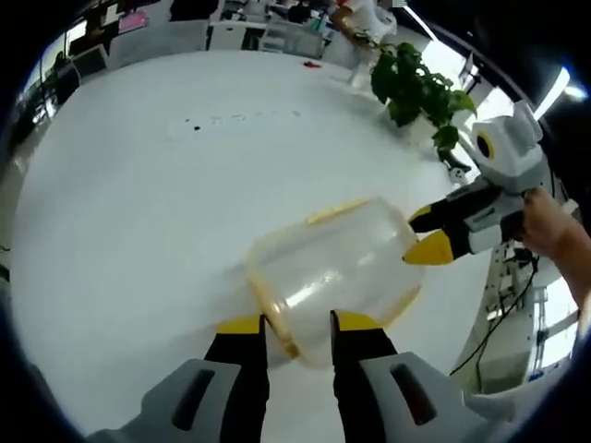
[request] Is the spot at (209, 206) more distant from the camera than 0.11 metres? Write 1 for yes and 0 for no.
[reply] 1
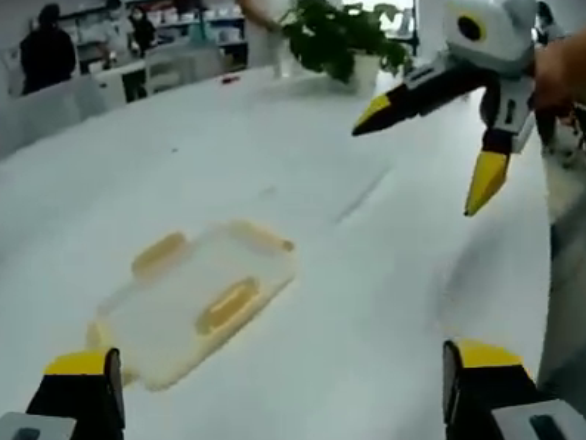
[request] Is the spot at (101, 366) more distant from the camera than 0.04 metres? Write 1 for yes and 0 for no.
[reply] 1
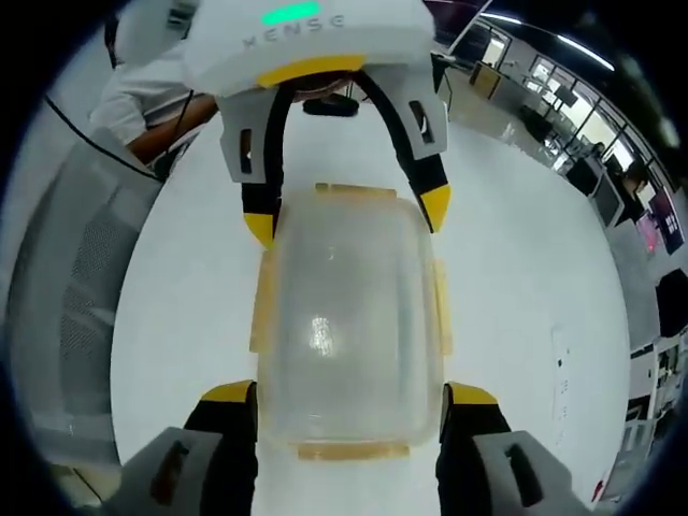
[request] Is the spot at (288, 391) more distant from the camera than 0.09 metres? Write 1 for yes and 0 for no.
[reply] 1
